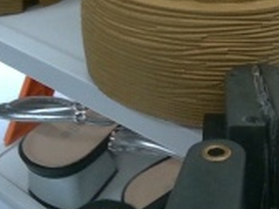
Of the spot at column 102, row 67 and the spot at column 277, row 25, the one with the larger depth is the spot at column 102, row 67.
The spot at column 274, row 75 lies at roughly 3 inches from the camera.
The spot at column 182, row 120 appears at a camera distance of 4 inches.
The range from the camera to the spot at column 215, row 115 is 4 inches.
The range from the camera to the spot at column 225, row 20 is 4 inches.
